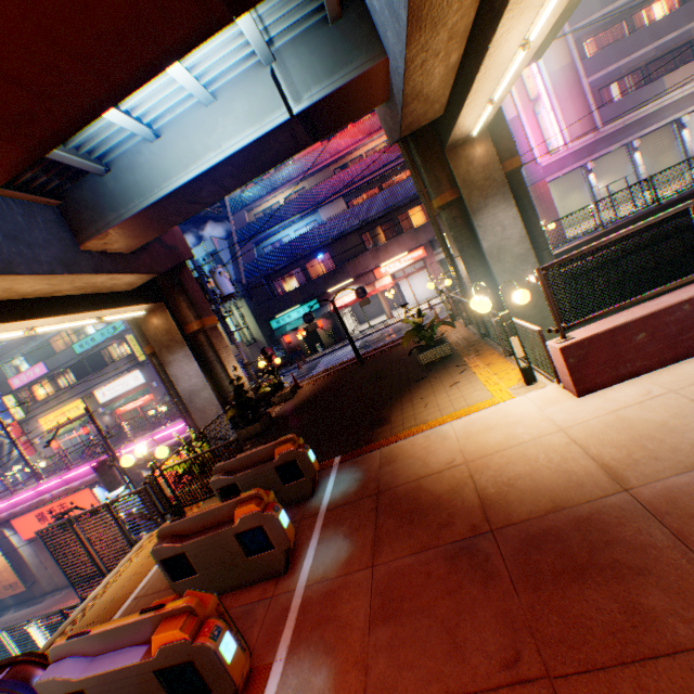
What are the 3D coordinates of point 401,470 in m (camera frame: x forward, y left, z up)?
(6.11, -0.96, -2.17)

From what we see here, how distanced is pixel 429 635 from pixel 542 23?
31.5 feet

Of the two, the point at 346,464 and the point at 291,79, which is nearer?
the point at 346,464

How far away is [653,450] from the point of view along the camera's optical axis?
407 centimetres

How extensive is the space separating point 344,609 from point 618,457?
3723mm

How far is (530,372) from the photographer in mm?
6832

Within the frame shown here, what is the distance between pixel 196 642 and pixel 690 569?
4213mm

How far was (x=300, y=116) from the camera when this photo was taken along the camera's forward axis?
344 inches

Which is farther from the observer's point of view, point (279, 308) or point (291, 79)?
point (279, 308)

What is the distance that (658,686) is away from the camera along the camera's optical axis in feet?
7.49

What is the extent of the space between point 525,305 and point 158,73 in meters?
12.5

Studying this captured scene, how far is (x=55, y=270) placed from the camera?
8.93 m

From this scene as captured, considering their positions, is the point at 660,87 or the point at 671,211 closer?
the point at 671,211

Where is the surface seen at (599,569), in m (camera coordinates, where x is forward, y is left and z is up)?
(3.12, -2.27, -2.00)

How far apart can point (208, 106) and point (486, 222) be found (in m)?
9.45

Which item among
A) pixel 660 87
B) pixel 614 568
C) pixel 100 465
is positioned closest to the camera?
pixel 614 568

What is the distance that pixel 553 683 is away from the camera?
99.8 inches

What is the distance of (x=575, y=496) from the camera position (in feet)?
13.0

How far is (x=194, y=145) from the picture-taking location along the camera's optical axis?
29.6 feet

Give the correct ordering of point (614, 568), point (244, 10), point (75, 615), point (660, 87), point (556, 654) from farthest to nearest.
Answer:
point (660, 87) > point (75, 615) > point (244, 10) > point (614, 568) > point (556, 654)

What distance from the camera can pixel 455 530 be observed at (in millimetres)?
4281

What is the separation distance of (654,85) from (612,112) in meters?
2.63

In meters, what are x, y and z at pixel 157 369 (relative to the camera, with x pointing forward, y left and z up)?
(16.30, 8.89, -1.04)
